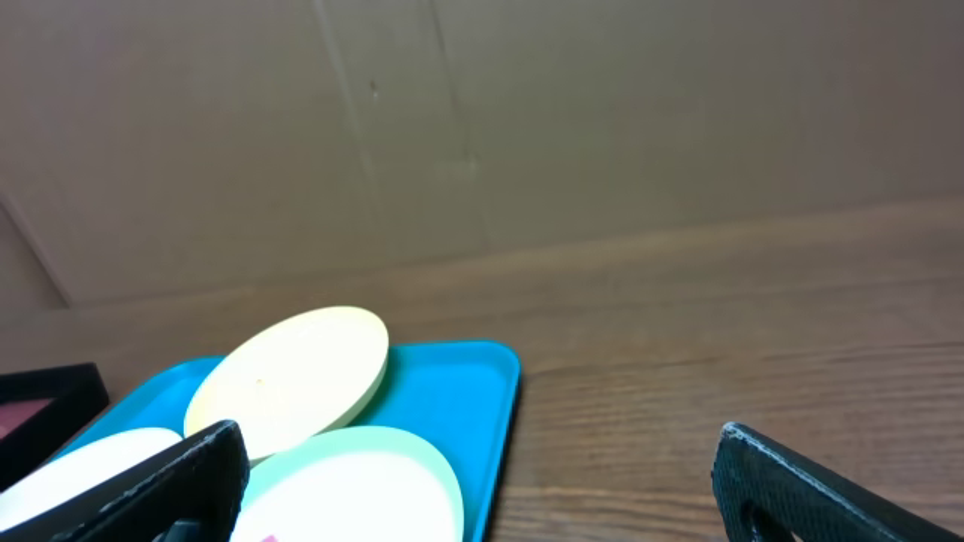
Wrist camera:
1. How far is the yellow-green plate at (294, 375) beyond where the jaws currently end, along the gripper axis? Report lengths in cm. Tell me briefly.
Approximately 31.2 centimetres.
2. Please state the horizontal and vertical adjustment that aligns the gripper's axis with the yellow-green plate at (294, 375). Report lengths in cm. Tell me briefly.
Shift 17.9 centimetres left and 21.7 centimetres down.
